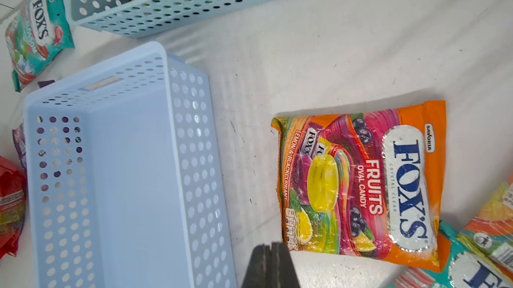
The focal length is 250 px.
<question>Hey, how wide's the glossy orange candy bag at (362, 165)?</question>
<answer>15.2 centimeters</answer>
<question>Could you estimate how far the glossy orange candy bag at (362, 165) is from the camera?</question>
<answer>23.6 centimeters</answer>
